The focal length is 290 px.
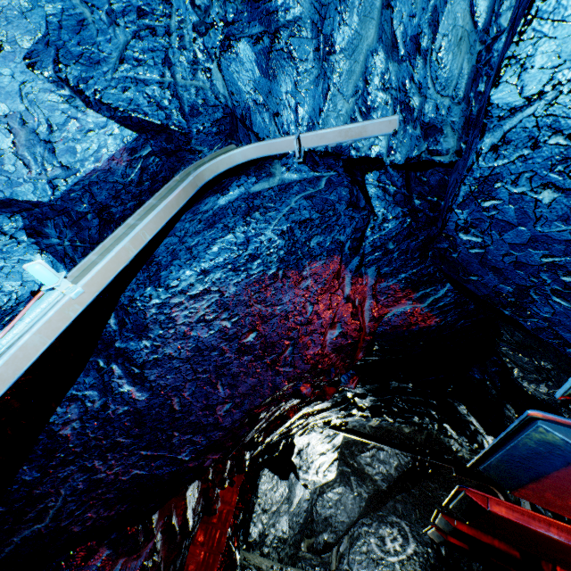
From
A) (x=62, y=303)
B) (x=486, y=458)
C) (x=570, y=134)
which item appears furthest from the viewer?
(x=486, y=458)

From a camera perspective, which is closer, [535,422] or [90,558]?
[535,422]

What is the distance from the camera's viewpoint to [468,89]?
1.73 m

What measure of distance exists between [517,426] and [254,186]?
2951mm

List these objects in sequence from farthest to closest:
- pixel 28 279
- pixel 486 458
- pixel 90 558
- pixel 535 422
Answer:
1. pixel 486 458
2. pixel 90 558
3. pixel 535 422
4. pixel 28 279

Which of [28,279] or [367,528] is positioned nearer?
[28,279]

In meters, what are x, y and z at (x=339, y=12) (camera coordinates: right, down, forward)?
(0.35, -1.79, 1.87)

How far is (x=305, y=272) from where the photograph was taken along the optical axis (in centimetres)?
230

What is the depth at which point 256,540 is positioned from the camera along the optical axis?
11062 millimetres

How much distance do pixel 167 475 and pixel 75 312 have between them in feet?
5.90

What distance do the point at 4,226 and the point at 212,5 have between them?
2057mm

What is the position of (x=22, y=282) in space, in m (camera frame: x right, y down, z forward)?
(-1.68, -0.02, 1.83)

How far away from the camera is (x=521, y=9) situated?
1.02 metres

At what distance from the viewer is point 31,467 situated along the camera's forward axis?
6.88 ft

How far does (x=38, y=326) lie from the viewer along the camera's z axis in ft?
4.58

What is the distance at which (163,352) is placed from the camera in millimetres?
2150

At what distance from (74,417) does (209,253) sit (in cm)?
160

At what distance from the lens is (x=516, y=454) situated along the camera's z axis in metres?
2.64

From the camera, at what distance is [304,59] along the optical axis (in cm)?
207

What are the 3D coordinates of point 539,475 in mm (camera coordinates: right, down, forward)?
(2299, 1725, 2586)

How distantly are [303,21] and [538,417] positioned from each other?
133 inches

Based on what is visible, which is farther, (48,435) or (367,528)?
(367,528)

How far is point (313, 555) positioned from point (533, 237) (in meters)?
17.2
